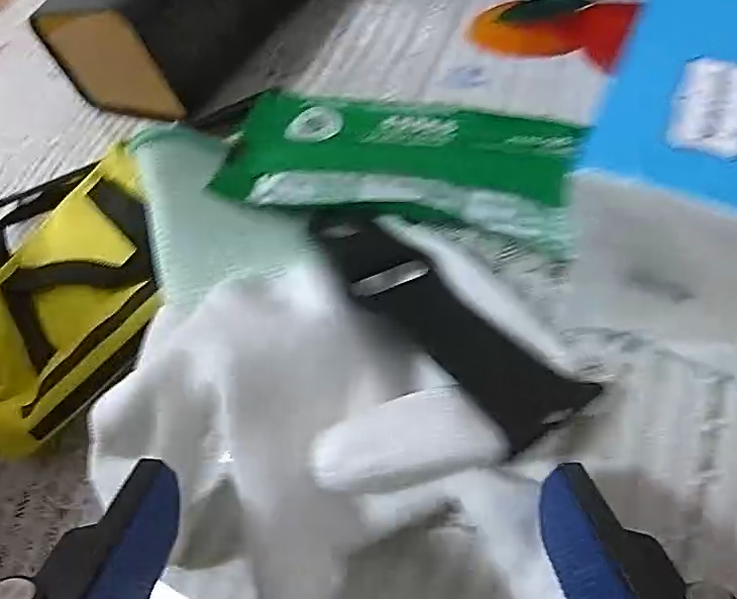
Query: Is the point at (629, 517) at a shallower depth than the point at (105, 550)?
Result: No
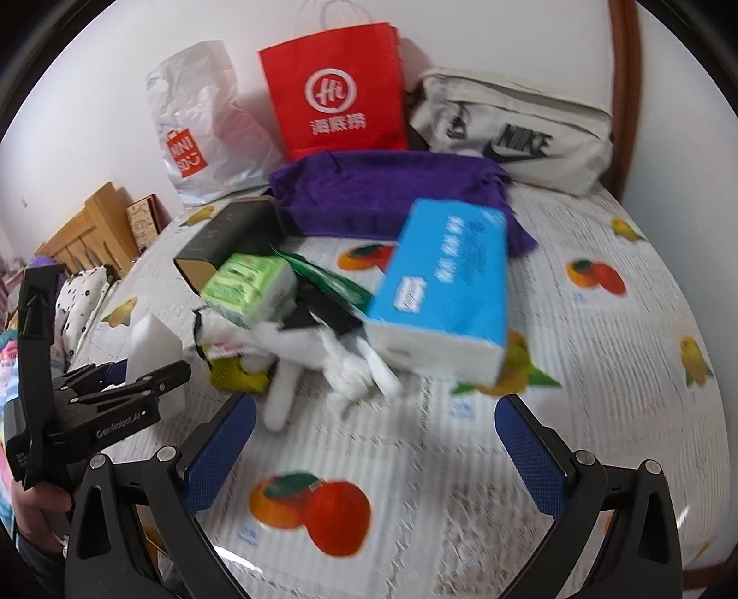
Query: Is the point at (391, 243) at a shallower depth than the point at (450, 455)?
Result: No
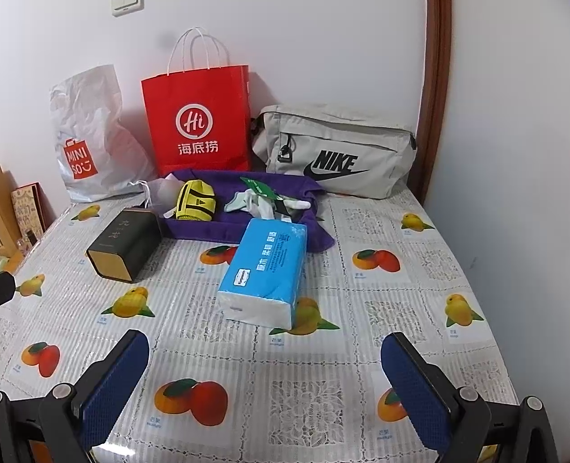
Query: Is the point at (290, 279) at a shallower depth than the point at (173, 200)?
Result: Yes
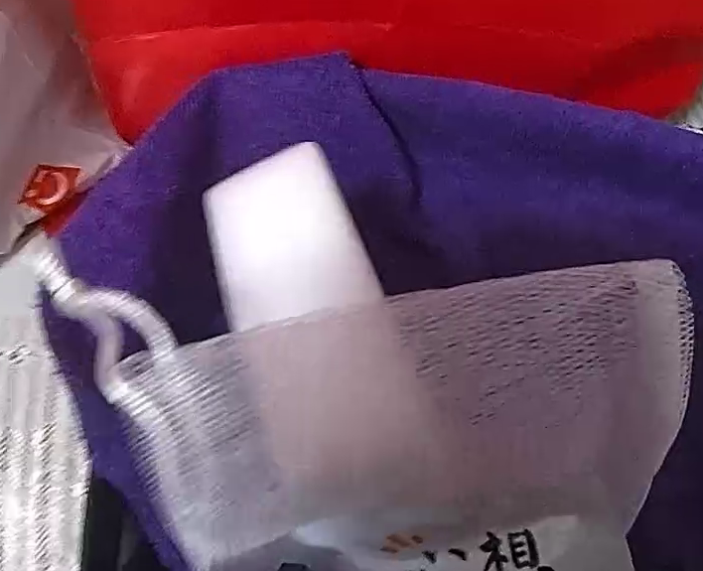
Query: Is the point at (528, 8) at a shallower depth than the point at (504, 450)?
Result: No
